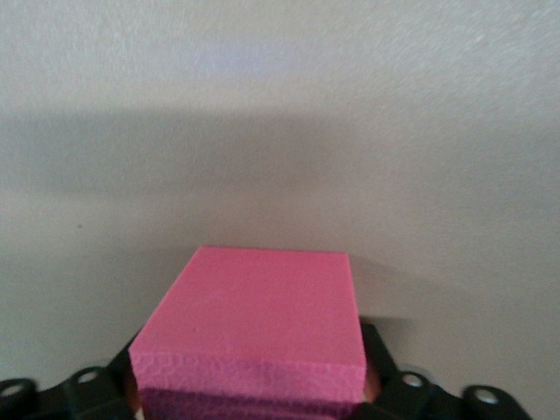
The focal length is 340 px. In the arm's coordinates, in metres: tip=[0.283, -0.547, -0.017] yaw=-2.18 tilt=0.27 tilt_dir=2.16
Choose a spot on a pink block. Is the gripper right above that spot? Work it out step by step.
Pink block: at (255, 319)
Going straight down, the gripper lands at: (261, 341)
Error right in the image ≈ 0.008 m
Error up in the image ≈ 0.051 m
Image right, in the arm's axes = (cos(yaw), sin(yaw)) = (cos(-2.18), sin(-2.18)) = (-0.572, -0.820)
Image up, in the arm's axes = (-sin(yaw), cos(yaw)) = (0.820, -0.572)
Move = error right · image right + error up · image up = 0.008 · (-0.572, -0.820) + 0.051 · (0.820, -0.572) = (0.037, -0.036) m
Goal = tip + move = (0.283, -0.547) + (0.037, -0.036) = (0.320, -0.583) m
Length of the move = √(0.037² + (-0.036)²) = 0.052 m
Lined up (within 0.02 m)? 0.052 ≥ 0.02, so no
